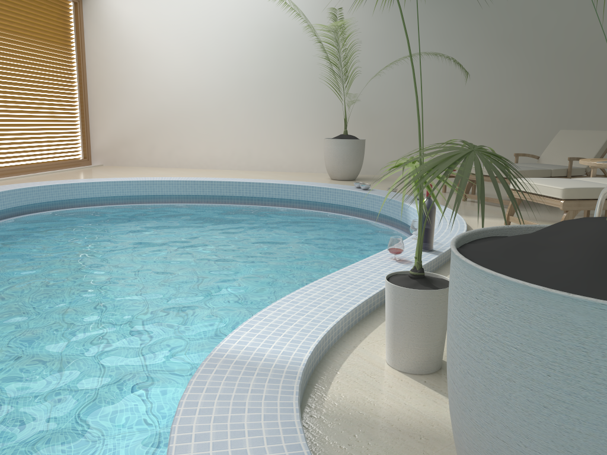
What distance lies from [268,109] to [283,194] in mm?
2805

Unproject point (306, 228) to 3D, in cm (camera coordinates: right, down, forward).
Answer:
(3, 2, 575)

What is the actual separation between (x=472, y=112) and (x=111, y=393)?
26.2 ft

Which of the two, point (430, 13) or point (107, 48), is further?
point (107, 48)

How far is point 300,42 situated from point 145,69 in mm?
2854

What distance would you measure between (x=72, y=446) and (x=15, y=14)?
27.2ft

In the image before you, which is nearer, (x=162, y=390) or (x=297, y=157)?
(x=162, y=390)

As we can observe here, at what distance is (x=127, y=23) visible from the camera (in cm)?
937

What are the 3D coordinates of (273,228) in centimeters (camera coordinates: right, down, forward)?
(-33, 1, 574)

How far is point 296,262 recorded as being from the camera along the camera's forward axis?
4.36 m

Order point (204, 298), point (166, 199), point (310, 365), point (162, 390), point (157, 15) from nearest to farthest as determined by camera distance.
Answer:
point (310, 365)
point (162, 390)
point (204, 298)
point (166, 199)
point (157, 15)

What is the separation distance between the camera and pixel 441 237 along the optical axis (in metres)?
3.86

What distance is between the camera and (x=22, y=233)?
17.1 ft

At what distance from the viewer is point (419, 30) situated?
870 centimetres

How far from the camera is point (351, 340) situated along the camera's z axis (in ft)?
7.18

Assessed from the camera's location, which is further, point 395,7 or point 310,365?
point 395,7

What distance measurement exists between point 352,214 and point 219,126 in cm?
394

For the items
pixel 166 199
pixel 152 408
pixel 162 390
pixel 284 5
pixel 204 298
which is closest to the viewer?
pixel 152 408

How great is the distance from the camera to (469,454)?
102 cm

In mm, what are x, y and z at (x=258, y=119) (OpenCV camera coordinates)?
(-808, -1927, 9364)

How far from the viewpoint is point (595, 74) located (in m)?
8.45

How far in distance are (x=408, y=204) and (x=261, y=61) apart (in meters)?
4.93

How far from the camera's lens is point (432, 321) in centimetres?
185
